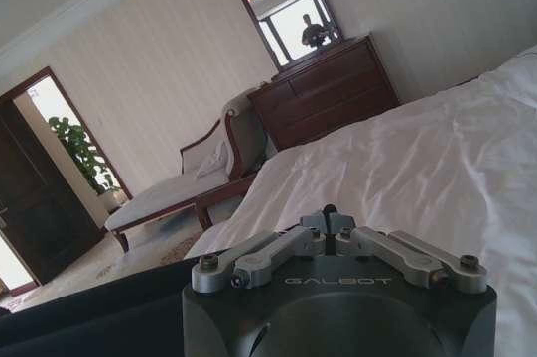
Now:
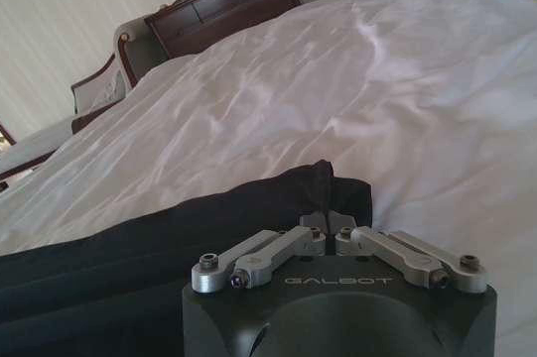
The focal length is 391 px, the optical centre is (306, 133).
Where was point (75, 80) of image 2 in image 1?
[184, 144]
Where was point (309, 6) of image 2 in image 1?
[407, 110]
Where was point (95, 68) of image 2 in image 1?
[201, 134]
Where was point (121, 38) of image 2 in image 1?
[228, 113]
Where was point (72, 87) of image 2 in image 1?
[181, 150]
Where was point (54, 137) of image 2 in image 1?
[166, 196]
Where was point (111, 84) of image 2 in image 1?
[216, 152]
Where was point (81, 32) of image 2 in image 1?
[192, 103]
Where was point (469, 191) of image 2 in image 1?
out of view
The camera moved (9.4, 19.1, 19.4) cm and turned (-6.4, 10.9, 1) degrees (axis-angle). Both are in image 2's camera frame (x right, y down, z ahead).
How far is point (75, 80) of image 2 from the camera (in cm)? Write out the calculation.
Match in image 1: (184, 144)
Lens distortion: small
With the camera's turn undone = (184, 144) rotated by (6.4, -10.9, -1) degrees = (95, 102)
Disparity in y = 102 - 80 = 22 px
Pixels from centre = 102 - 133 = -31 px
Depth = (focal length × move down - pixels from centre × move ahead) / disparity = (391 × 19.1 - (-31) × 19.4) / 22 = (7468.1 - (-601.4)) / 22 = 8069.5 / 22 = 366.8 cm
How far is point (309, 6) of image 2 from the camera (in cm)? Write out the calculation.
Match in image 1: (407, 110)
Lens distortion: small
With the camera's turn undone = (407, 110) rotated by (6.4, -10.9, -1) degrees = (330, 66)
Disparity in y = 66 - 6 = 60 px
Pixels from centre = 66 - 133 = -67 px
Depth = (focal length × move down - pixels from centre × move ahead) / disparity = (391 × 19.1 - (-67) × 19.4) / 60 = (7468.1 - (-1299.8)) / 60 = 8767.9 / 60 = 146.1 cm
